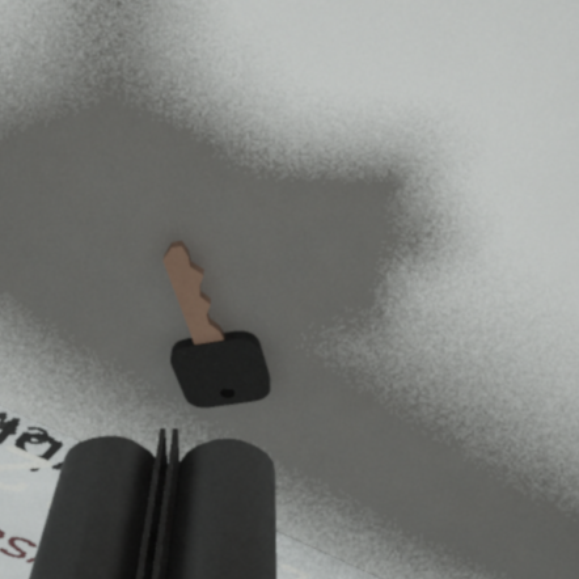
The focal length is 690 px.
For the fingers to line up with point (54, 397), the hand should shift 4 cm to the left.
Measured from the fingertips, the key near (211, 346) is 8 cm away.
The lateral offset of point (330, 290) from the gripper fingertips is 3 cm to the right.
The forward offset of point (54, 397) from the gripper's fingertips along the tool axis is 7 cm.
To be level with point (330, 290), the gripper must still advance 7 cm.
